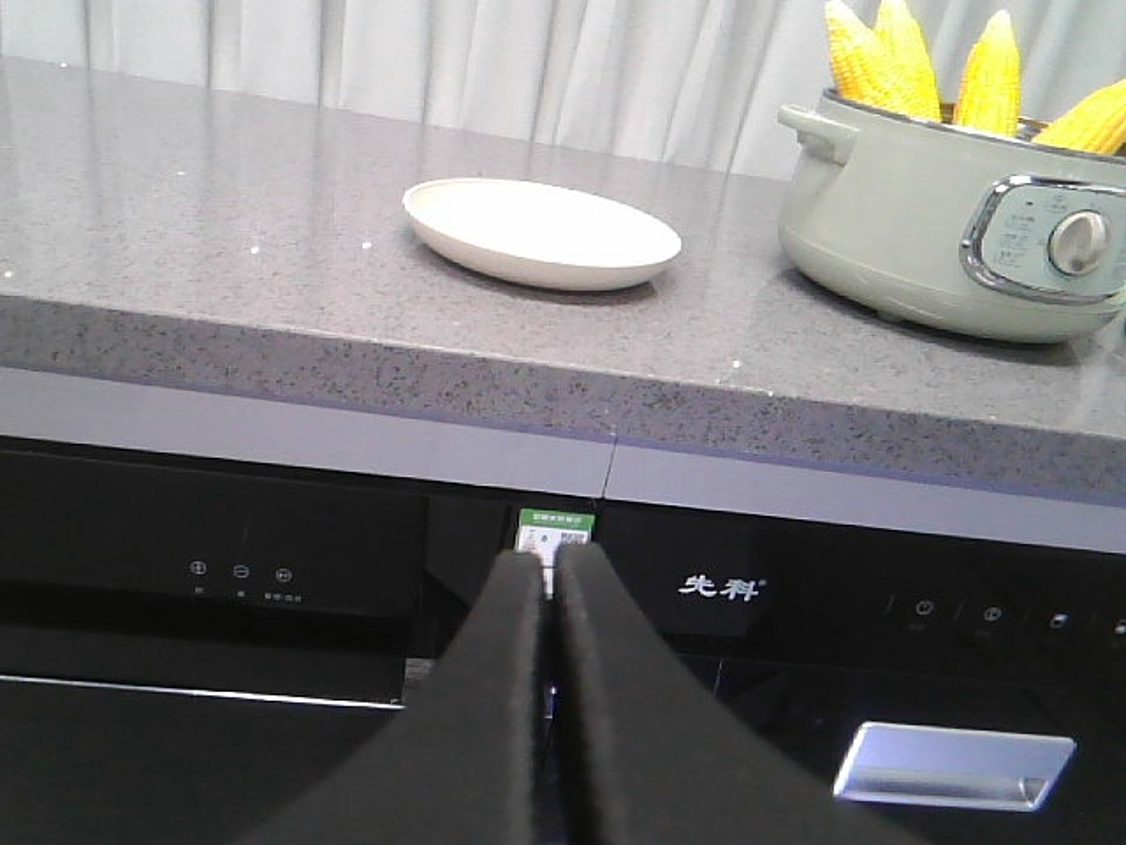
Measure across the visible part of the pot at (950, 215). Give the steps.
Physical size ≈ 12.4 cm
Opposite edges: (925, 324), (970, 130)
Size in the image = √((970 − 925)² + (324 − 130)²) = 199 px
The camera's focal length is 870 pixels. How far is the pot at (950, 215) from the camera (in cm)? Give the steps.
Distance = focal length × physical size ÷ size in the image = 870 × 12.4 ÷ 199 = 54.2 cm
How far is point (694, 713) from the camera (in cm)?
7.7
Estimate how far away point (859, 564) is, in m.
0.543
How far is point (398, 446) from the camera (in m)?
0.487
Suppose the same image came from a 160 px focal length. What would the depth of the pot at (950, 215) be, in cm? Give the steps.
Distance = focal length × physical size ÷ size in the image = 160 × 12.4 ÷ 199 = 10.0 cm
